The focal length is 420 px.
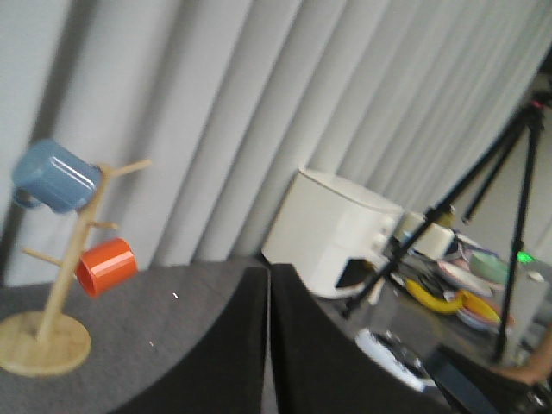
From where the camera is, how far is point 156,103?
69.3 cm

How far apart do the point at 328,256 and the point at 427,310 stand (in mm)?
500

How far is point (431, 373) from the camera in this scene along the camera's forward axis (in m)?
0.364

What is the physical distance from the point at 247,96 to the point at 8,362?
55.6cm

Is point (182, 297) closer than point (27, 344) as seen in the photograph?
No

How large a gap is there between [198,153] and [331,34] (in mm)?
390

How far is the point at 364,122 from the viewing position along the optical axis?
1159 mm

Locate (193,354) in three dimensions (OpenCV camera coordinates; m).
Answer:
(-0.014, 0.028, 0.073)

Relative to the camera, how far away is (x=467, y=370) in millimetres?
349

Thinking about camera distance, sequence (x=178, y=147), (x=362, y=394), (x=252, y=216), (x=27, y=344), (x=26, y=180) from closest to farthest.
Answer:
(x=362, y=394) → (x=26, y=180) → (x=27, y=344) → (x=178, y=147) → (x=252, y=216)

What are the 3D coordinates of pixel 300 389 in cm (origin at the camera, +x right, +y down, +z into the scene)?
(0.4, 3.0, 6.3)

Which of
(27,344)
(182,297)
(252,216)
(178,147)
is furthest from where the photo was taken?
(252,216)

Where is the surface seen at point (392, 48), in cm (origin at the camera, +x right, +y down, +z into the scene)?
(29.8, -35.7, 108.9)

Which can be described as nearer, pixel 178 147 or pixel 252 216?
pixel 178 147

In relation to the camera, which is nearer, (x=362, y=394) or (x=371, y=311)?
(x=362, y=394)

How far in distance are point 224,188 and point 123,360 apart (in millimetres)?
391

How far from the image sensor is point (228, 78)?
76.3 centimetres

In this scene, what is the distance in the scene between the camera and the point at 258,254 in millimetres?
1099

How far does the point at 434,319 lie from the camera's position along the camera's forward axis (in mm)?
1274

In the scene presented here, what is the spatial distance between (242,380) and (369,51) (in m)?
1.061

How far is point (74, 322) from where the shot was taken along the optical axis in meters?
0.641

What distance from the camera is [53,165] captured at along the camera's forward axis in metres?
0.480

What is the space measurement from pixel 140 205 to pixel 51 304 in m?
0.224
